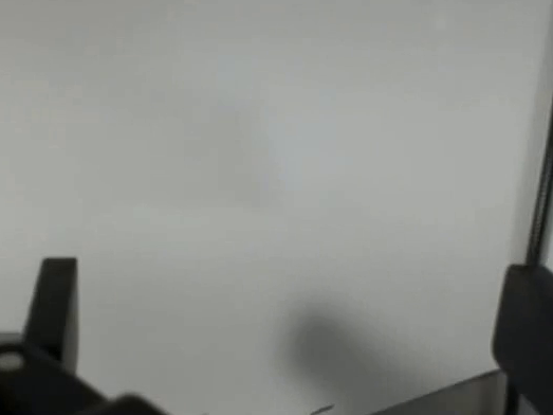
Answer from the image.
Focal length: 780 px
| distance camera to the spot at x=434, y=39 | 24.4cm |
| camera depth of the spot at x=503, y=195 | 24.6cm |
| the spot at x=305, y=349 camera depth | 24.2cm |
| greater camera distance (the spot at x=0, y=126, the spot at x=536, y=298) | The spot at x=0, y=126 |
